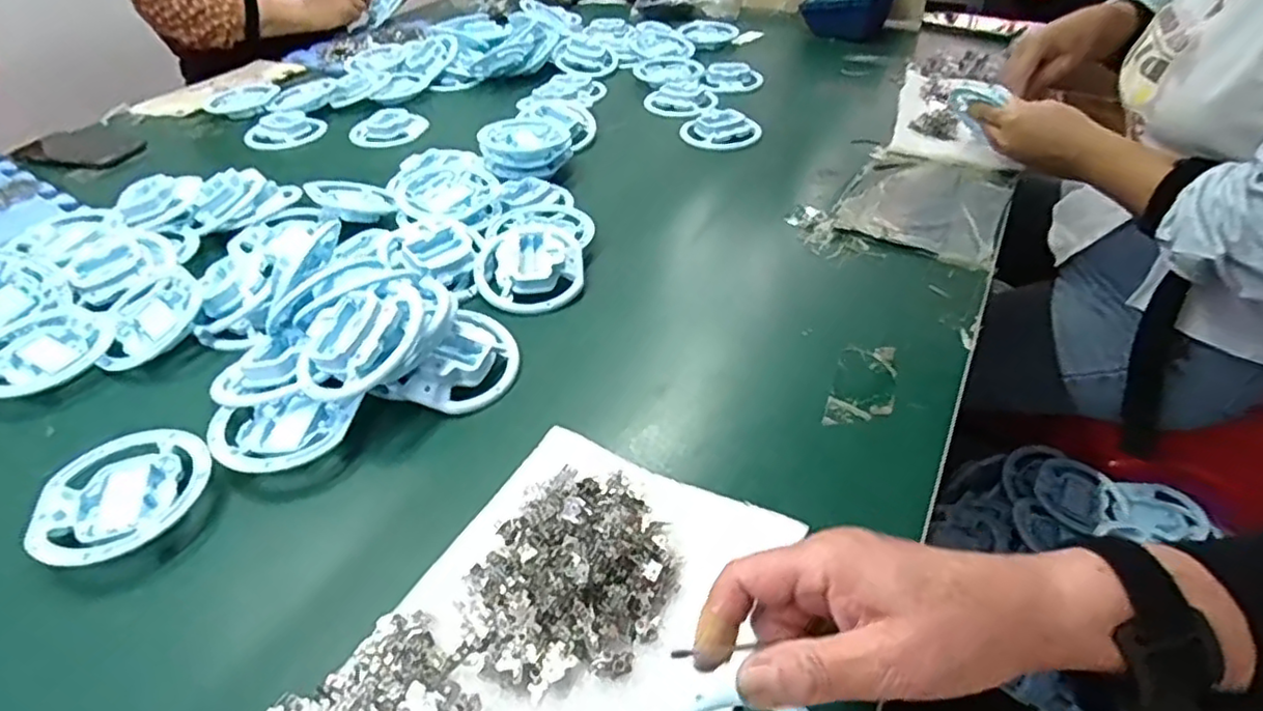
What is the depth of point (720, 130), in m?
0.884
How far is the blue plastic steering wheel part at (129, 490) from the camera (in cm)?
45.0
